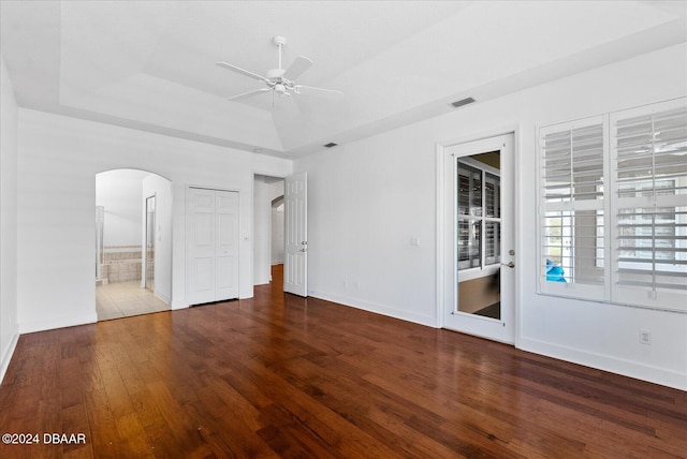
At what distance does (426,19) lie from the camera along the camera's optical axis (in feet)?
10.3

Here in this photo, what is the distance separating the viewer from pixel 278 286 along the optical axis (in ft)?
24.7

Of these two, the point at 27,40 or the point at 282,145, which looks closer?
the point at 27,40

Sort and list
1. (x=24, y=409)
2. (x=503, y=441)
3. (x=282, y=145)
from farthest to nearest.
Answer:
1. (x=282, y=145)
2. (x=24, y=409)
3. (x=503, y=441)

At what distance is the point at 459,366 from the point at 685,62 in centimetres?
331

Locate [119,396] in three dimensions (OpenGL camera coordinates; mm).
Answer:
(-1793, -1337, -2559)

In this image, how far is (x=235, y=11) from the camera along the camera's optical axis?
9.97 ft

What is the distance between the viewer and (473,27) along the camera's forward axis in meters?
3.05

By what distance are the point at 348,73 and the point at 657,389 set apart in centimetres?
444

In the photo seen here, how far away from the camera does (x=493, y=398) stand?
252 centimetres

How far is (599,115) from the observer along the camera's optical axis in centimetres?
311

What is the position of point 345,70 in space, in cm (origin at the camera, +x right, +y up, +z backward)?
(2, 202, -405)

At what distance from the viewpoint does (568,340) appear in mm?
3279

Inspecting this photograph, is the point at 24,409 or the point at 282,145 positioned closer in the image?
the point at 24,409

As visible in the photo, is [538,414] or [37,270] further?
[37,270]

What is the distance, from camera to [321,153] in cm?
620

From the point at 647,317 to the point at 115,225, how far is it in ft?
35.7

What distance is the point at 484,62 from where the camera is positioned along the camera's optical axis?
3295 mm

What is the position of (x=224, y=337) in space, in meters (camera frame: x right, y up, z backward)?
(-1.47, -1.34, -3.96)

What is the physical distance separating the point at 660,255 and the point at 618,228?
1.20ft

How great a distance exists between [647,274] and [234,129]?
5646mm

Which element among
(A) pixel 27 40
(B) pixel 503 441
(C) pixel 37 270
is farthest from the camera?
(C) pixel 37 270

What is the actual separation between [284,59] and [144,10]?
1.42 metres
